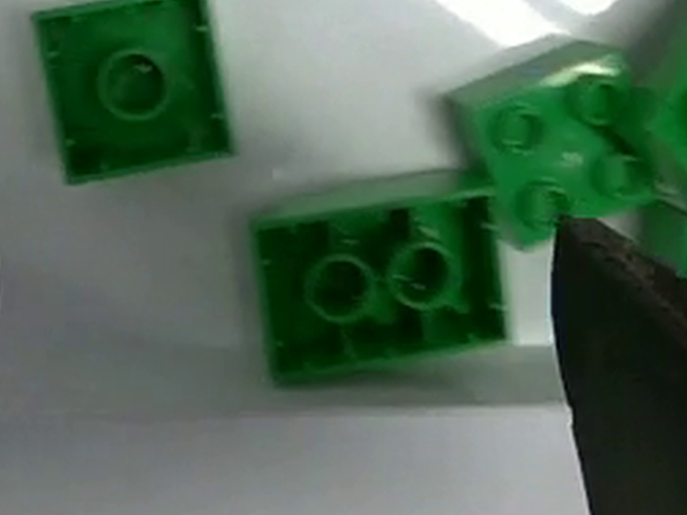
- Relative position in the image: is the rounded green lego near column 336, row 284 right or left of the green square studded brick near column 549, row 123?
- left
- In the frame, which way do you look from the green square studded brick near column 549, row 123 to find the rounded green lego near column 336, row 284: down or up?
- down
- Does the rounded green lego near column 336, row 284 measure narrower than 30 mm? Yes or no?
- yes
